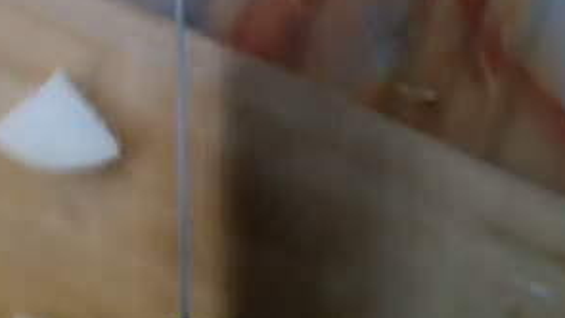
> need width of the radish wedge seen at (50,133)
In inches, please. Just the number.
1.2
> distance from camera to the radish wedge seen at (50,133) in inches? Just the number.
11.8
